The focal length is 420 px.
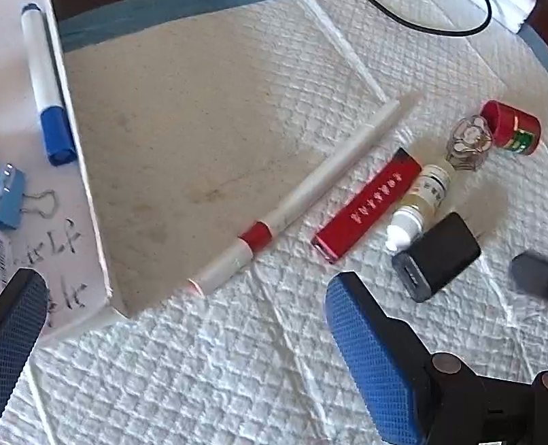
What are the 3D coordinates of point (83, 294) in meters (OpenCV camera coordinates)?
(-0.087, 0.035, 0.179)

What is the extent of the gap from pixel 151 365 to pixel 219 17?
0.728 ft

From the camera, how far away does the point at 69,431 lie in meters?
0.157

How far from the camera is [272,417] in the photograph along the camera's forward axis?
6.98 inches

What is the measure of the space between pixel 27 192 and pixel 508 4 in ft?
1.321

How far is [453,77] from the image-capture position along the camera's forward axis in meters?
0.279

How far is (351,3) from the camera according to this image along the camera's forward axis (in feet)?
0.946

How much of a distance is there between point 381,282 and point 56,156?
179 millimetres

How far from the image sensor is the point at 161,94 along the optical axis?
22.9cm

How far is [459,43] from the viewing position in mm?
295

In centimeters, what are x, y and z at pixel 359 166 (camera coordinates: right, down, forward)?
(4.9, -3.1, 23.4)

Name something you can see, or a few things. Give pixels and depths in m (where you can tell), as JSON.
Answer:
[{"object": "glass bottle", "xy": [470, 139]}, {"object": "red band", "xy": [255, 236]}, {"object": "red canister", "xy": [510, 126], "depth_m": 0.237}, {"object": "black charger", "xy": [439, 255], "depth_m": 0.199}, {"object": "blue-capped marker", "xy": [45, 81], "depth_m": 0.202}, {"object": "white tray", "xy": [77, 171]}]

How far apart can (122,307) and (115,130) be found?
100 millimetres

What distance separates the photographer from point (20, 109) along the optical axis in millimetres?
206

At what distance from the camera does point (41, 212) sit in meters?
0.188

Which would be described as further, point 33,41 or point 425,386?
point 33,41

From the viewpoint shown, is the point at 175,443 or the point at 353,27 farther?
the point at 353,27

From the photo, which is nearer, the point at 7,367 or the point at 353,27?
the point at 7,367
